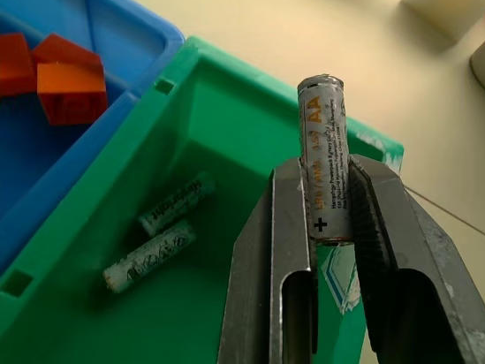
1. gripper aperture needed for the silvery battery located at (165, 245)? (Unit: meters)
About 0.013 meters, judging by the image.
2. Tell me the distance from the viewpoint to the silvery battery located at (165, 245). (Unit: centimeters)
About 17.9 centimeters from the camera.
